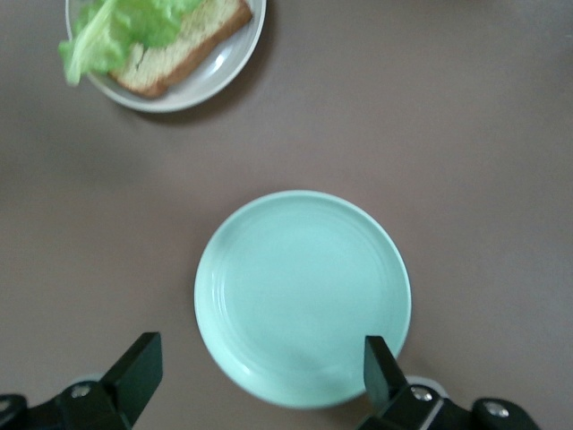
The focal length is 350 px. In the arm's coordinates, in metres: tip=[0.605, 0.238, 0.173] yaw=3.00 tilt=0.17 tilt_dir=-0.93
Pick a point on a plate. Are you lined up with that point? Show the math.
Plate: at (301, 275)
Going straight down, the gripper lands at: (297, 278)
Gap right in the picture ≈ 0.003 m
Gap up in the picture ≈ 0.003 m
Picture right, in the arm's axes = (cos(yaw), sin(yaw)) = (cos(3.00), sin(3.00)) = (-0.990, 0.141)
Picture up, in the arm's axes = (-sin(yaw), cos(yaw)) = (-0.141, -0.990)
Move = gap right * picture right + gap up * picture up = 0.003 * (-0.990, 0.141) + 0.003 * (-0.141, -0.990) = (-0.003, -0.003) m
New position = tip + move = (0.605, 0.238) + (-0.003, -0.003) = (0.602, 0.235) m
Length of the move = sqrt((-0.003)^2 + (-0.003)^2) = 0.004 m
Lined up (within 0.02 m)? 0.004 < 0.02, so yes
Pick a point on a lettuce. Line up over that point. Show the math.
Lettuce: at (108, 26)
Going straight down, the gripper lands at: (297, 278)
Gap right in the picture ≈ -0.166 m
Gap up in the picture ≈ 0.236 m
Picture right, in the arm's axes = (cos(yaw), sin(yaw)) = (cos(3.00), sin(3.00)) = (-0.990, 0.141)
Picture up, in the arm's axes = (-sin(yaw), cos(yaw)) = (-0.141, -0.990)
Move = gap right * picture right + gap up * picture up = -0.166 * (-0.990, 0.141) + 0.236 * (-0.141, -0.990) = (0.131, -0.257) m
New position = tip + move = (0.605, 0.238) + (0.131, -0.257) = (0.736, -0.019) m
Length of the move = sqrt(0.131^2 + (-0.257)^2) = 0.288 m
Already lined up (within 0.02 m)? 0.288 >= 0.02, so no
